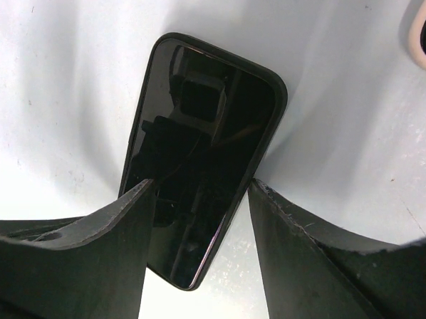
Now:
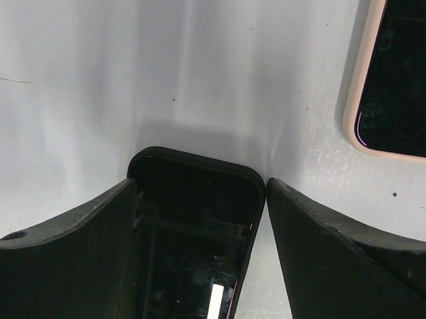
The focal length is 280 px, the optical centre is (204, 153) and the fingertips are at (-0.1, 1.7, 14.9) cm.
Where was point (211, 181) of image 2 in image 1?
[228, 76]
